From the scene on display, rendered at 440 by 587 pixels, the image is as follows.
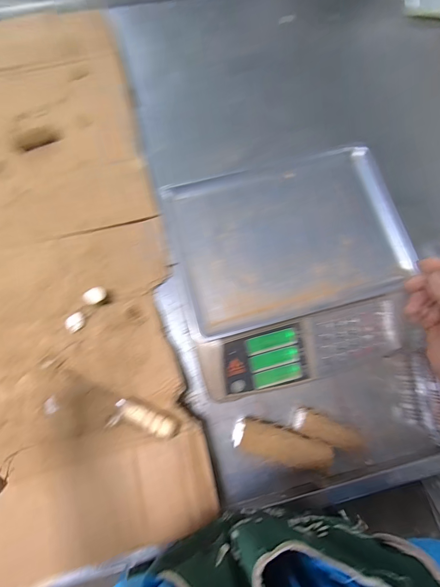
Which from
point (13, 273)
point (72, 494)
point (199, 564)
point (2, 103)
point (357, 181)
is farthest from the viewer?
point (2, 103)

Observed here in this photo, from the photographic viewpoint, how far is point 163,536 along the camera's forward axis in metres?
0.414

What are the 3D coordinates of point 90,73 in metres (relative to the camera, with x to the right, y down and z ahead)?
(-0.258, -0.438, 0.616)

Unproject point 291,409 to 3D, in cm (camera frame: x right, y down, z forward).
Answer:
(11.7, 19.0, 50.8)

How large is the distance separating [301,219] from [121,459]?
440 millimetres

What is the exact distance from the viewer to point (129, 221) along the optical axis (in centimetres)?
56.3

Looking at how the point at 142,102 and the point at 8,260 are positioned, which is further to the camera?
the point at 142,102

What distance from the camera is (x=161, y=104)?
0.626m

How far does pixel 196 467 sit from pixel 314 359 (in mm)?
234

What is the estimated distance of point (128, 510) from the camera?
1.380ft

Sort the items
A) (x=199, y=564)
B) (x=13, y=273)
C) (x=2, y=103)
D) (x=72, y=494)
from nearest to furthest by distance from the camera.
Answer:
(x=199, y=564) → (x=72, y=494) → (x=13, y=273) → (x=2, y=103)

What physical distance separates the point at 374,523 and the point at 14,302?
137.3 centimetres

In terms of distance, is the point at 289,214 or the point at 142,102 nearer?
the point at 289,214

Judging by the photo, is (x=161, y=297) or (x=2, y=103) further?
(x=2, y=103)

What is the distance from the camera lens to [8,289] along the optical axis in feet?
1.723

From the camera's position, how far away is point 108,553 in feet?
1.334

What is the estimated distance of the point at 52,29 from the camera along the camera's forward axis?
2.015ft

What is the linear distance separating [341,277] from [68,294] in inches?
17.57

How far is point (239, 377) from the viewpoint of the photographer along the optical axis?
46.8 centimetres

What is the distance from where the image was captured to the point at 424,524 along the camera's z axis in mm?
1107

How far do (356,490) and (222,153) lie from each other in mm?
612

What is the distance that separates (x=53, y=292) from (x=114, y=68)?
46.3 centimetres

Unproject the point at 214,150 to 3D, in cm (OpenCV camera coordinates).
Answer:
(-1.0, -28.2, 61.0)
